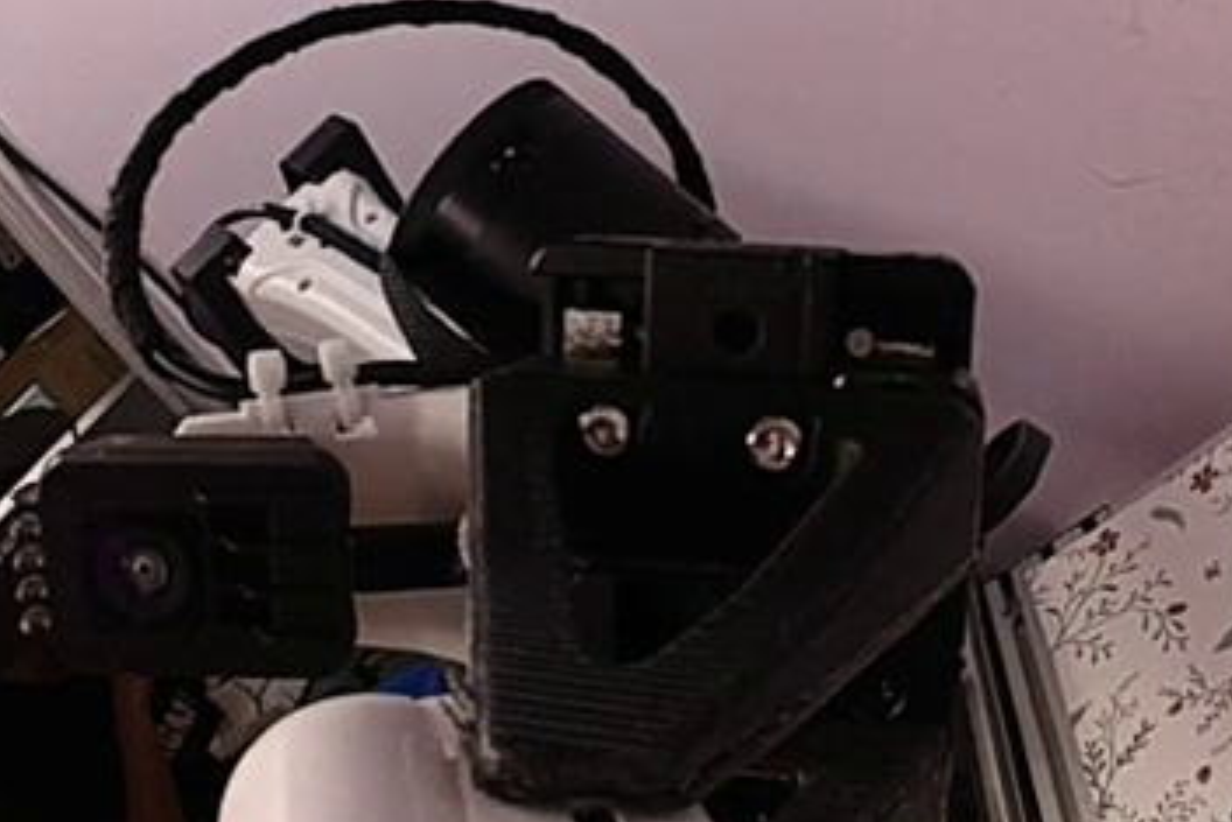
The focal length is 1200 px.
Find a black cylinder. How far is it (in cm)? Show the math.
Pixel: (530, 180)
Edge pixels: (472, 334), (629, 145)
Apparent span = √((629 − 472)² + (334 − 145)²) = 246 px
Physical span ≈ 5.2 cm
Distance = focal length × physical span ÷ apparent span = 1200 × 5.2 ÷ 246 = 25.4 cm
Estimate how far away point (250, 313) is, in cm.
45.3
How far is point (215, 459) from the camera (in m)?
0.166
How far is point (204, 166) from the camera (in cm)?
64.7
